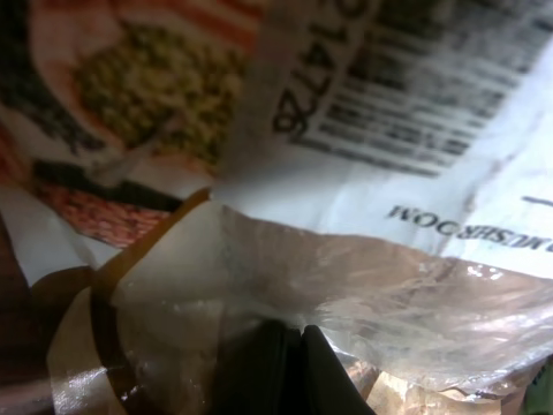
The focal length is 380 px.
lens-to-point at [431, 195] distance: 2.3 inches
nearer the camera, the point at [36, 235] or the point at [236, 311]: the point at [36, 235]
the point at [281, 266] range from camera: 3.0 inches
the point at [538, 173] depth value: 2.3 inches
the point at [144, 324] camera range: 3.2 inches
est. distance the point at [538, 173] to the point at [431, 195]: 0.7 inches
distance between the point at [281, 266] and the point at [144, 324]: 1.3 inches
